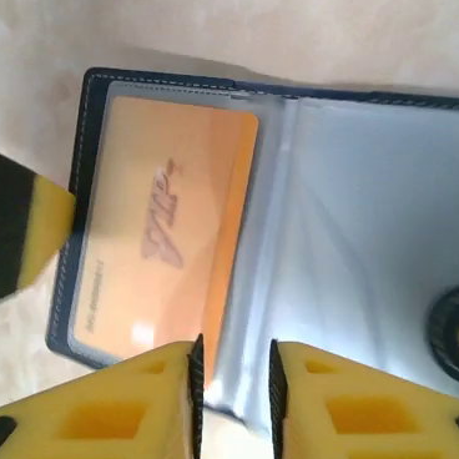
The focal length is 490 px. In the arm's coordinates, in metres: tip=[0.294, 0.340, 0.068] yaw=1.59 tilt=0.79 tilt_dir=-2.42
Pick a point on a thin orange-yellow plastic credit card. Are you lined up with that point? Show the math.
Thin orange-yellow plastic credit card: pixel (176, 161)
Going straight down, the gripper lands at: (330, 328)
Gap right in the picture ≈ -0.048 m
Gap up in the picture ≈ 0.049 m
Picture right, in the arm's axes = (cos(yaw), sin(yaw)) = (cos(1.59), sin(1.59)) = (-0.019, 1.000)
Picture up, in the arm's axes = (-sin(yaw), cos(yaw)) = (-1.000, -0.019)
Move = gap right · picture right + gap up · picture up = -0.048 · (-0.019, 1.000) + 0.049 · (-1.000, -0.019) = (-0.048, -0.049) m
New position = tip + move = (0.294, 0.340) + (-0.048, -0.049) = (0.246, 0.291) m
Length of the move = √((-0.048)² + (-0.049)²) = 0.069 m
Lined up (within 0.02 m)? 0.069 ≥ 0.02, so no
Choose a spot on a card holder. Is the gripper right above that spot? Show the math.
Card holder: pixel (389, 200)
Going straight down, the gripper lands at: (330, 328)
Gap right in the picture ≈ 0.017 m
Gap up in the picture ≈ 0.034 m
Picture right, in the arm's axes = (cos(yaw), sin(yaw)) = (cos(1.59), sin(1.59)) = (-0.019, 1.000)
Picture up, in the arm's axes = (-sin(yaw), cos(yaw)) = (-1.000, -0.019)
Move = gap right · picture right + gap up · picture up = 0.017 · (-0.019, 1.000) + 0.034 · (-1.000, -0.019) = (-0.034, 0.016) m
New position = tip + move = (0.294, 0.340) + (-0.034, 0.016) = (0.260, 0.356) m
Length of the move = √((-0.034)² + 0.016²) = 0.038 m
Lined up (within 0.02 m)? 0.038 ≥ 0.02, so no
